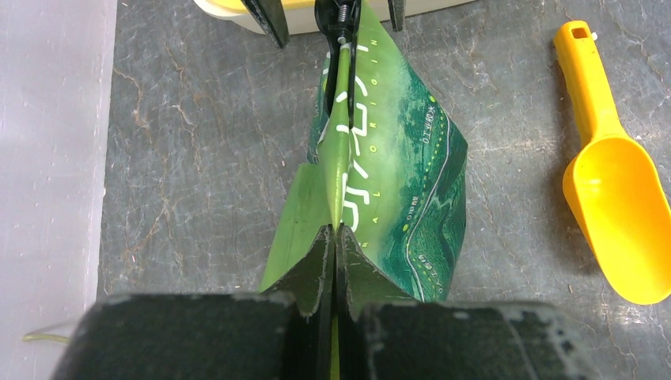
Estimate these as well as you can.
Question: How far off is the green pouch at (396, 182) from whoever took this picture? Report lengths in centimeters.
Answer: The z-distance from the camera to the green pouch at (396, 182) is 18.3cm.

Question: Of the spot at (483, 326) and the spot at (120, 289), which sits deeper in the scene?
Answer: Depth comparison of the spot at (483, 326) and the spot at (120, 289): the farther is the spot at (120, 289).

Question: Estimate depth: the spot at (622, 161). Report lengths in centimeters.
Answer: Looking through the camera, the spot at (622, 161) is about 26.2cm away.

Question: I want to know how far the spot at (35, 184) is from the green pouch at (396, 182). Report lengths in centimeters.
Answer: The straight-line distance between the spot at (35, 184) and the green pouch at (396, 182) is 41.9cm.

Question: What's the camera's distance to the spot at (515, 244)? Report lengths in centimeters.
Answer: The distance between the lens and the spot at (515, 244) is 30.5cm.

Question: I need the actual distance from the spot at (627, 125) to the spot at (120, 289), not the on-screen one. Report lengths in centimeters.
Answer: The distance separating the spot at (627, 125) and the spot at (120, 289) is roughly 55.7cm.

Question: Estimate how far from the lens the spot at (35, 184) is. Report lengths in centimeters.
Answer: The camera's distance to the spot at (35, 184) comes out to 37.7cm.

